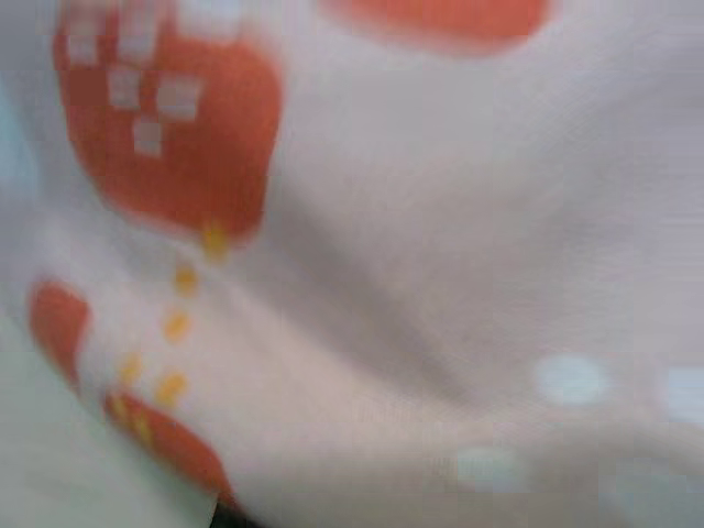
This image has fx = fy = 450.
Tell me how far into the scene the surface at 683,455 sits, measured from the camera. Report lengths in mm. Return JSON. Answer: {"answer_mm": 86}
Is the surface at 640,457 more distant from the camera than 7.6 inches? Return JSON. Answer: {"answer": false}
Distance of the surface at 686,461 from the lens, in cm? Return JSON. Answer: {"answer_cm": 8.6}
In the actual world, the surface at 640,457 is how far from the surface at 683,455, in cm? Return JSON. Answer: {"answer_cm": 0.8}
